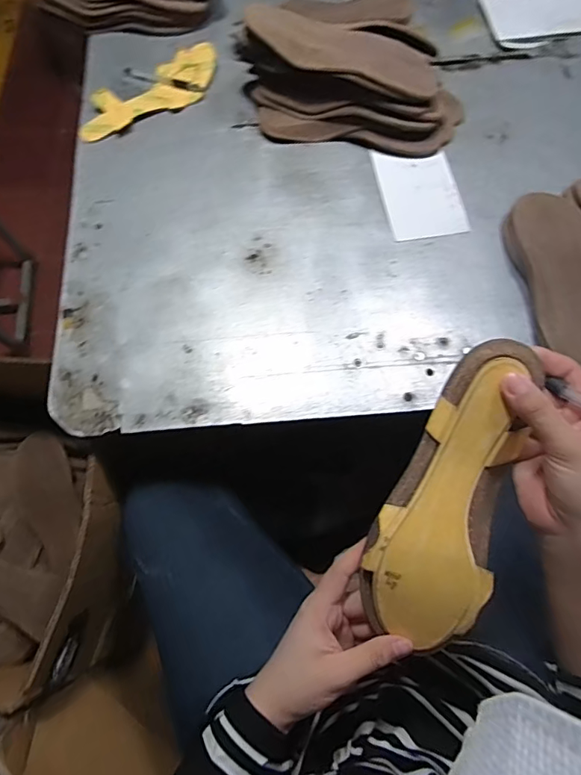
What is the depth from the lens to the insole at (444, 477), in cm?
34.1
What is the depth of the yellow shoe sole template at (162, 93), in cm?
70.9
